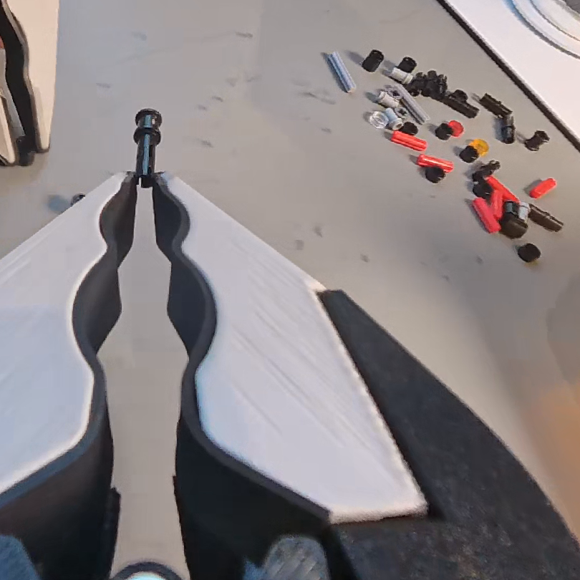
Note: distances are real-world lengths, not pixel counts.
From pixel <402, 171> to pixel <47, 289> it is 206 mm.
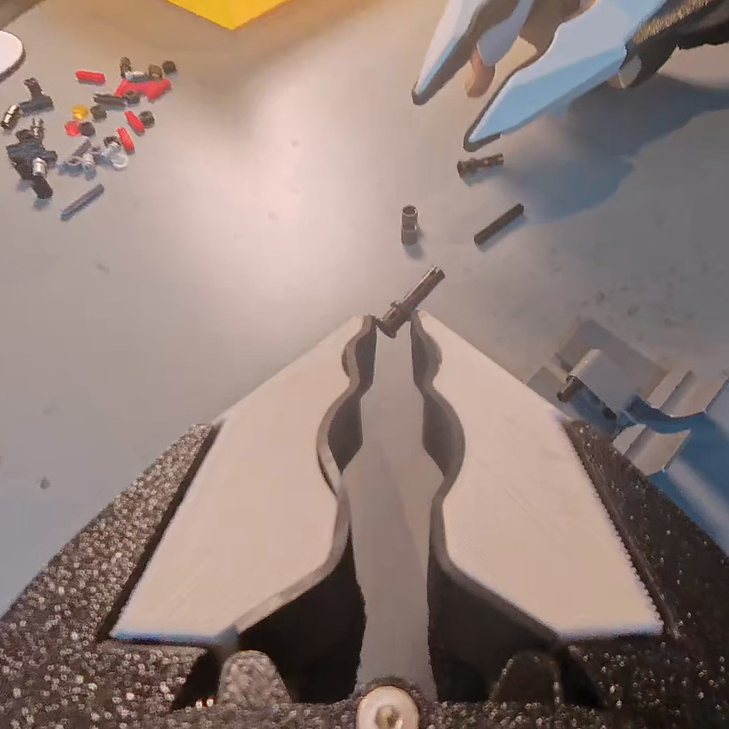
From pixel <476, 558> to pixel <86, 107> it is 331 mm.
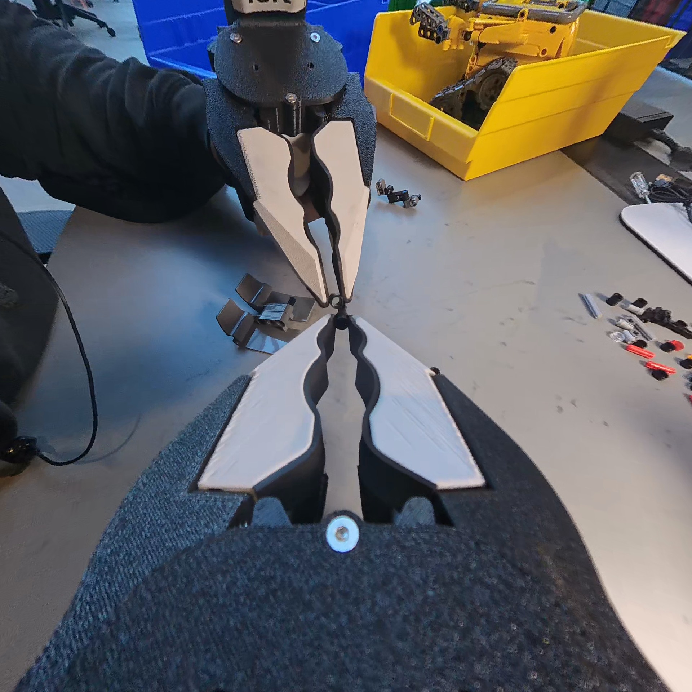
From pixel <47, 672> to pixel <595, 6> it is 6084 mm.
